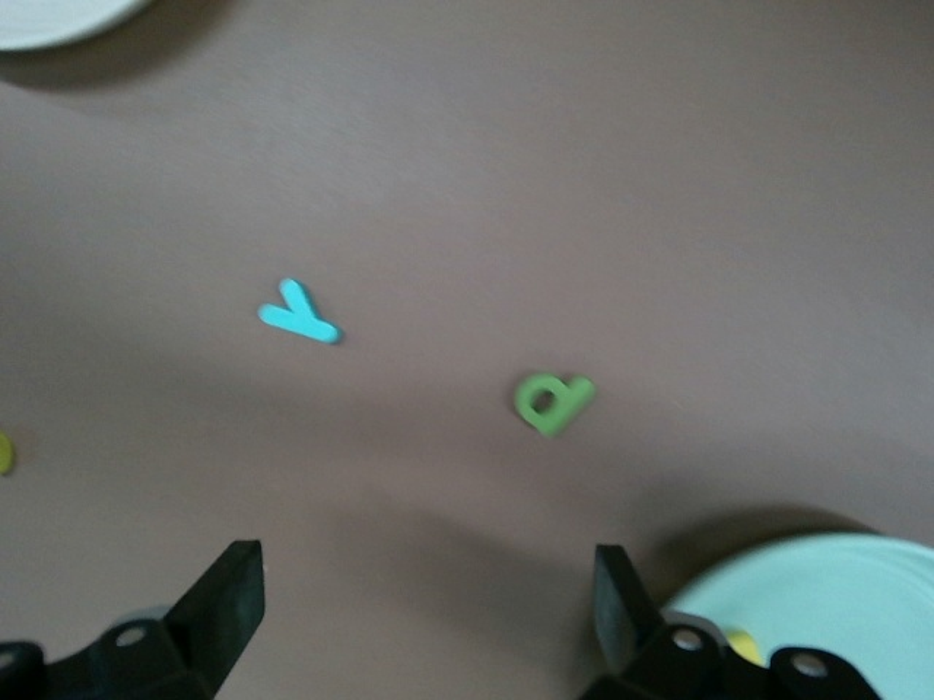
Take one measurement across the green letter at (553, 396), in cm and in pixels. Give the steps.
True size ~ 2.7 cm
Edges: (530, 375), (574, 416)
Size in pixels = sqrt((574 - 530)**2 + (416 - 375)**2) = 60 px
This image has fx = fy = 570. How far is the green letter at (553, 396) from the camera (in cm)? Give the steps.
Distance from the camera = focal length * true size / size in pixels = 570 * 2.7 / 60 = 25.6 cm
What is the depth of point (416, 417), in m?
0.263
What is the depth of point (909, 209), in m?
0.246
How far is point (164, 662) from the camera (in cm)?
10.0
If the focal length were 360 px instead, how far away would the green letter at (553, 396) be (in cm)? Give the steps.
Distance from the camera = focal length * true size / size in pixels = 360 * 2.7 / 60 = 16.2 cm
